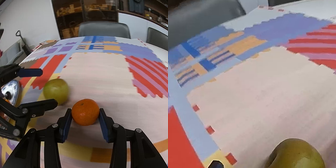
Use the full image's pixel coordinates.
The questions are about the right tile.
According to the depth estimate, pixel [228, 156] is 15.8 centimetres from the camera.
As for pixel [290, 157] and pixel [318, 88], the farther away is pixel [318, 88].
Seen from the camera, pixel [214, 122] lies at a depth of 19.9 centimetres.
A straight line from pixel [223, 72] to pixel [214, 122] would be 10.6 centimetres long.
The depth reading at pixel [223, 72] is 28.3 centimetres.
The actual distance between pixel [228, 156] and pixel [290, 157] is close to 8.2 centimetres.
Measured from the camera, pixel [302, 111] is 18.6 centimetres away.
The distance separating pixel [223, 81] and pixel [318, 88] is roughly 14.2 centimetres.
